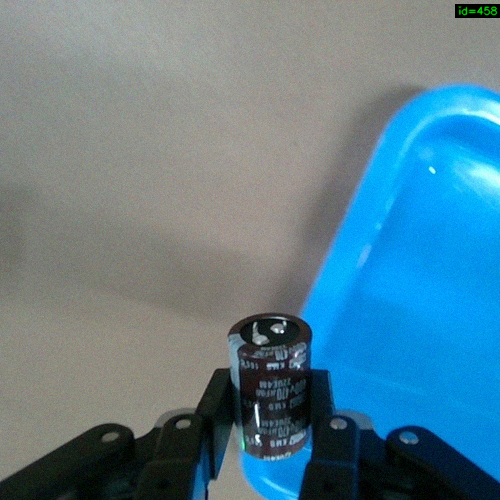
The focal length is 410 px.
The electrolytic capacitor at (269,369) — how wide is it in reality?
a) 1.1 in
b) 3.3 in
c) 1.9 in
a) 1.1 in
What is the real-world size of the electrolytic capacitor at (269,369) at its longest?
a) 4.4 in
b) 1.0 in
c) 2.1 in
c) 2.1 in
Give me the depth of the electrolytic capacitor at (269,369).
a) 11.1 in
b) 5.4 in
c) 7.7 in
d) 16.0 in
b) 5.4 in
